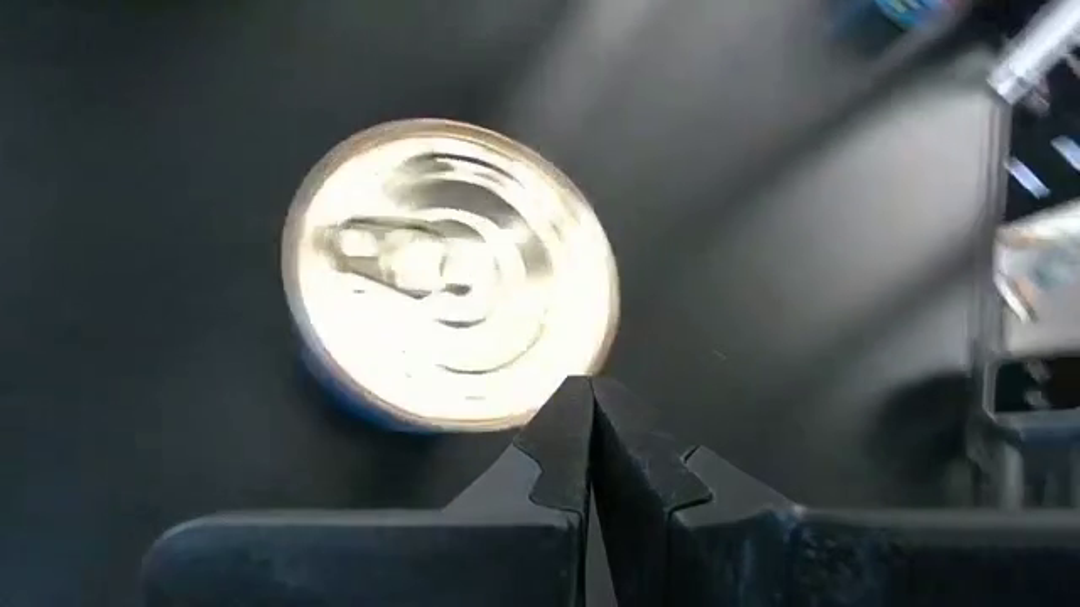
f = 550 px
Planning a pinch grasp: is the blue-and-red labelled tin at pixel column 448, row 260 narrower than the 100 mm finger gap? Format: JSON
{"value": true}
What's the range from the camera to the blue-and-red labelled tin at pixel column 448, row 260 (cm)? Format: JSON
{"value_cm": 13.0}
